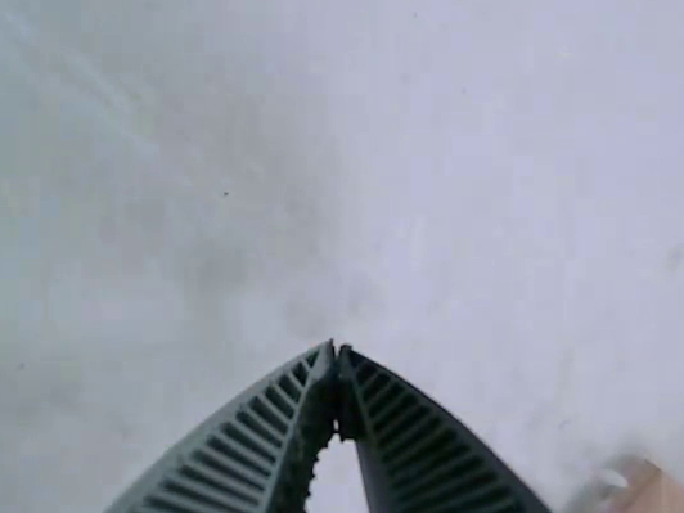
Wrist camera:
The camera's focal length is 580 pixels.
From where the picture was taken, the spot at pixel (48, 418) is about 14 cm away.
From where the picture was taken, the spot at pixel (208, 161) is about 14 cm away.
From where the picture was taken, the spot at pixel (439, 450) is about 10 cm away.
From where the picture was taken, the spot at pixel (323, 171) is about 14 cm away.
